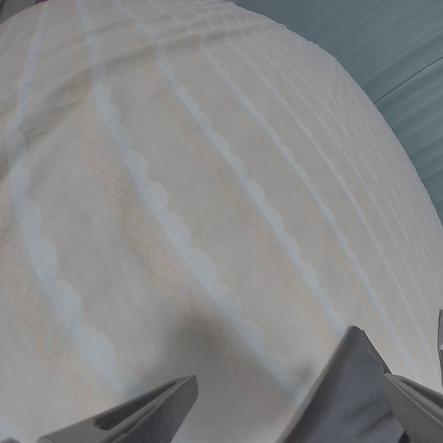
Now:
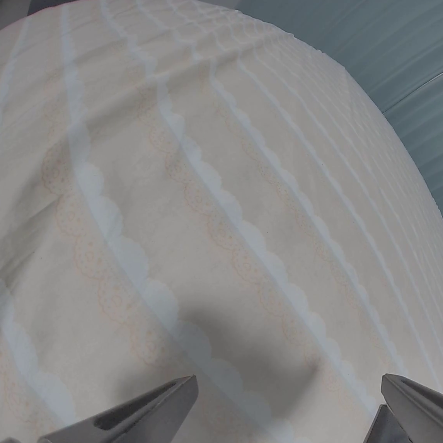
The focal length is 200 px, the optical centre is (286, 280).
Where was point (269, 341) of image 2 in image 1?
[222, 213]
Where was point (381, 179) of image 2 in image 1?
[358, 142]
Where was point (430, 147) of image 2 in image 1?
[421, 135]
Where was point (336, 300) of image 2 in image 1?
[295, 206]
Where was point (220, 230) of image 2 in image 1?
[192, 133]
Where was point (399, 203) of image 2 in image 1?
[377, 166]
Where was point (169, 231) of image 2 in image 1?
[152, 127]
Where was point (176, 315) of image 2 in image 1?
[144, 175]
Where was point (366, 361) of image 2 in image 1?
[330, 272]
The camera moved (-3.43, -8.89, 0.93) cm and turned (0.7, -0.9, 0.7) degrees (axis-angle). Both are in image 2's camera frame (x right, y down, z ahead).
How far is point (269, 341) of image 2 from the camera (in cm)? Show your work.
Same point in image 1: (222, 213)
Lens distortion: small
Corrected for the turn = (222, 213) rotated by (-0.7, 0.9, -0.7) degrees = (225, 217)
Parallax in y = 217 - 341 = -124 px
Pixels from centre = 217 - 280 = -63 px
Depth = (focal length * move down - pixels from centre * move ahead) / parallax = (200 * (-8.89) - (-63) * 0.93) / (-124) = (-1778 - (-58.59)) / (-124) = -1719.41 / (-124) = 13.9 cm
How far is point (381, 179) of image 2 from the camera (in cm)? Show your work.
Same point in image 1: (358, 142)
Lens distortion: too large to triangulate
Depth: about 34.8 cm
